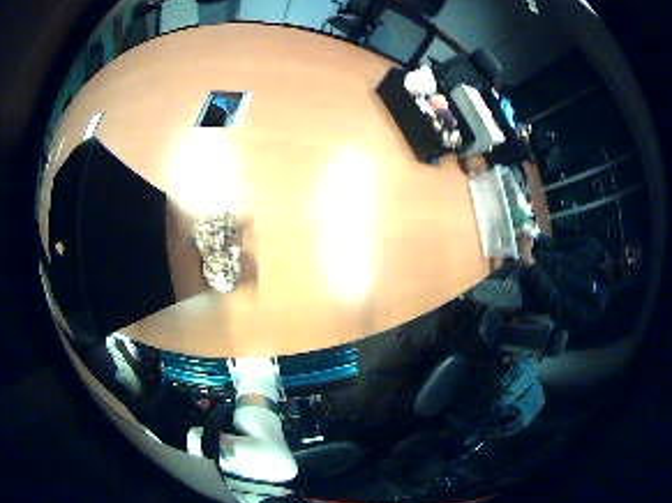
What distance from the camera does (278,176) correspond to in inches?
16.01

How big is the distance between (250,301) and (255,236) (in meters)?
0.152

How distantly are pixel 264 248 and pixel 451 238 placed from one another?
2.196ft

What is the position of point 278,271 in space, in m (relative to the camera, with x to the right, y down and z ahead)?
(-0.137, 0.049, 0.408)

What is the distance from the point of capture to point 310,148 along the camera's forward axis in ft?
1.422

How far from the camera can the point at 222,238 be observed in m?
0.320

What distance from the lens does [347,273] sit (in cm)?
46.4

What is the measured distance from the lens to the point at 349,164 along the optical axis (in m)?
0.472

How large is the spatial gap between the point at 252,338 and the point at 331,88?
821 millimetres

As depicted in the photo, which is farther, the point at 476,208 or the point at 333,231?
the point at 476,208

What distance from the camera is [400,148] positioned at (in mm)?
543

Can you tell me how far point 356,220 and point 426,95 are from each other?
0.678m

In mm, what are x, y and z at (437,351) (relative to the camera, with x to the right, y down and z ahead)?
(1030, 1118, 1553)

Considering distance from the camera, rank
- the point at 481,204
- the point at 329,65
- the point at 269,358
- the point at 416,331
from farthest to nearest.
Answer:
the point at 416,331 > the point at 481,204 > the point at 329,65 > the point at 269,358

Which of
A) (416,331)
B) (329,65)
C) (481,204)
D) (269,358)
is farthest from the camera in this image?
(416,331)

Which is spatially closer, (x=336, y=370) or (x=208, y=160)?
(x=208, y=160)

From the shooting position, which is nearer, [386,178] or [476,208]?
[386,178]

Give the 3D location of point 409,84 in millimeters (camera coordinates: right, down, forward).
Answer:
(307, -690, 465)

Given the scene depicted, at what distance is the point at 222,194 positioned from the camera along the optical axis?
0.363m

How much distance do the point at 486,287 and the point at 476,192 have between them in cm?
58.9

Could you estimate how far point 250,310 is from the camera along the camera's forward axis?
1.266ft

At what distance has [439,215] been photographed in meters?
0.594
